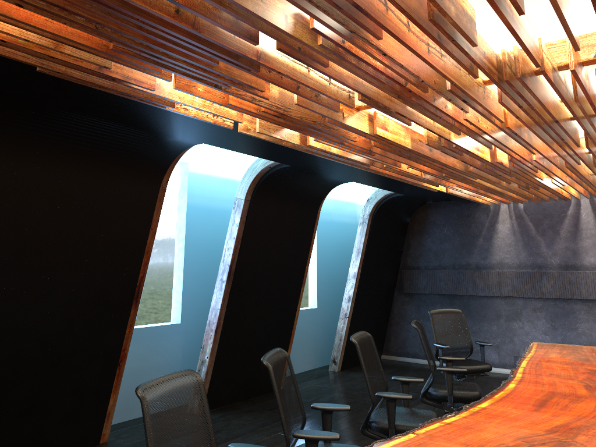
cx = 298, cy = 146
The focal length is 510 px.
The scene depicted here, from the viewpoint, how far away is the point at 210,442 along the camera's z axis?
293cm

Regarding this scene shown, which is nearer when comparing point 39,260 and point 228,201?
point 39,260

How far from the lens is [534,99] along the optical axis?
365 centimetres

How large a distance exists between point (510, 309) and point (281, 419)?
7030 mm

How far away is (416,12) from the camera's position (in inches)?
92.6

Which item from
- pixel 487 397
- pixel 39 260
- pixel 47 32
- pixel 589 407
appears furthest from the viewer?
pixel 39 260

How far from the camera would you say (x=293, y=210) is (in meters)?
7.36

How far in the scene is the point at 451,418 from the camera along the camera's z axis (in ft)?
11.3

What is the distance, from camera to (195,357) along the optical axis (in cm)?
710

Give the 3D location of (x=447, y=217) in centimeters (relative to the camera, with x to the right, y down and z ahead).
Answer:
(293, 138, 1000)

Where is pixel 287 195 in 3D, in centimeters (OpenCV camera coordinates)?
(-15, 69, 716)

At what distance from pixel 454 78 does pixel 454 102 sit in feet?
1.41

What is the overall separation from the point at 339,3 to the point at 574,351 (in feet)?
19.6

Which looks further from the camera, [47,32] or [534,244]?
[534,244]

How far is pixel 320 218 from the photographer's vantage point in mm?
10055

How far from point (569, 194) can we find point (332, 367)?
16.2 ft

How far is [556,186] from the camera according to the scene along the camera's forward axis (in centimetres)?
772

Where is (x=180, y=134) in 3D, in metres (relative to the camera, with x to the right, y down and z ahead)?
(-1.12, -0.12, 4.85)

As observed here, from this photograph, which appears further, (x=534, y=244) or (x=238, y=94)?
(x=534, y=244)

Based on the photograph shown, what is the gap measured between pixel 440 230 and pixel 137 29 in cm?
868

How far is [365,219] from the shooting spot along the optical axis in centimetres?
921

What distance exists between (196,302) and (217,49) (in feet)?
17.8

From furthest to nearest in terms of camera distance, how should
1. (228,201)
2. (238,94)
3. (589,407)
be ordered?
(228,201) → (589,407) → (238,94)
